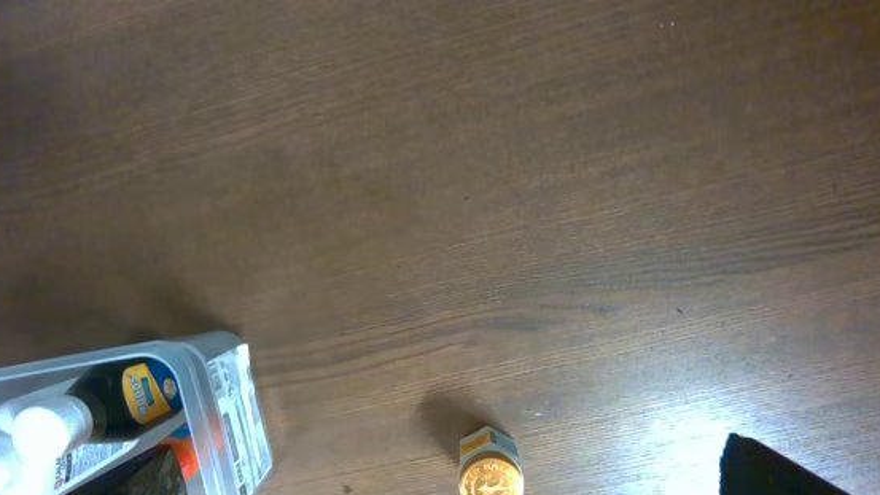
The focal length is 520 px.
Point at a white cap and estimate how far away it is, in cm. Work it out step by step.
Location: (51, 430)
Endpoints: (38, 401), (64, 452)
Size in the image = sqrt((64 - 38)**2 + (452 - 401)**2) = 57 px
Actual size ~ 2.9 cm
Distance = focal length * actual size / size in the image = 520 * 2.9 / 57 = 26.5 cm
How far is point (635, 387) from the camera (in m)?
0.355
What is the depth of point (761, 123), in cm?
33.3
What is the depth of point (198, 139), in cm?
35.6
